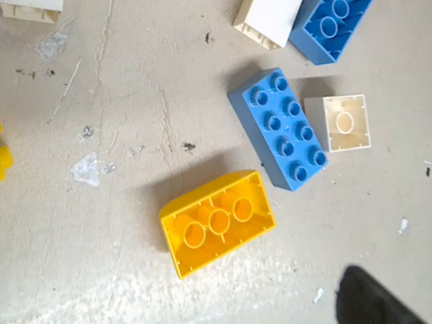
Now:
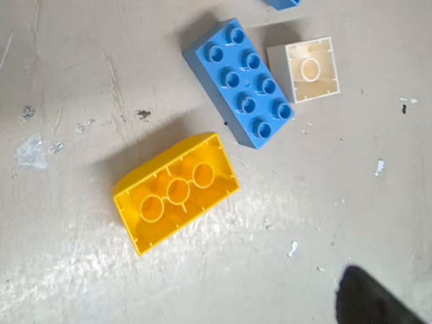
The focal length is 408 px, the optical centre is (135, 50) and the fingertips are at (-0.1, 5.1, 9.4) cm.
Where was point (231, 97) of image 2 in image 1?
[272, 139]
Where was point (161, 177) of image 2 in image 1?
[204, 206]
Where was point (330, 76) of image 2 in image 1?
[362, 131]
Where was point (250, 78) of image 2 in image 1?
[290, 124]
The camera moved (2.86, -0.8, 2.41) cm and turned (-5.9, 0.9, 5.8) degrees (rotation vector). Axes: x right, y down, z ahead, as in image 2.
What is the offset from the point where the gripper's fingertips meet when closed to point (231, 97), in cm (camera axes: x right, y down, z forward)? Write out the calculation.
In image 1: (272, 139)
Lens distortion: small
Without the rotation = (272, 139) rotated by (5.9, -0.9, -5.8) degrees = (269, 82)
Shift in x = 269 − 231 = 38 px
Pixels from centre = 269 − 135 = 134 px
Depth = (focal length × move right − pixels from centre × move ahead) / shift = (408 × 2.86 − 134 × 2.41) / 38 = (1166.88 − 322.94) / 38 = 843.94 / 38 = 22.2 cm
Right of the camera ≈ 5.3 cm
Down from the camera ≈ 2.4 cm
Offset = (right, down, depth) − fingertips = (5.3, 2.4, 22.2) − (-0.1, 5.1, 9.4) = (5.4, -2.7, 12.8) cm
Between the fingers? no
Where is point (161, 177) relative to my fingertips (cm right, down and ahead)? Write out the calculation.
In image 1: (204, 206)
Lens distortion: small
Without the rotation = (204, 206) rotated by (5.9, -0.9, -5.8) degrees = (208, 152)
Shift in x = 208 − 161 = 47 px
Pixels from centre = 208 − 135 = 73 px
Depth = (focal length × move right − pixels from centre × move ahead) / shift = (408 × 2.86 − 73 × 2.41) / 47 = (1166.88 − 175.93) / 47 = 990.95 / 47 = 21.1 cm
Right of the camera ≈ 1.4 cm
Down from the camera ≈ 6.1 cm
Offset = (right, down, depth) − fingertips = (1.4, 6.1, 21.1) − (-0.1, 5.1, 9.4) = (1.5, 1.0, 11.7) cm
Between the fingers? no
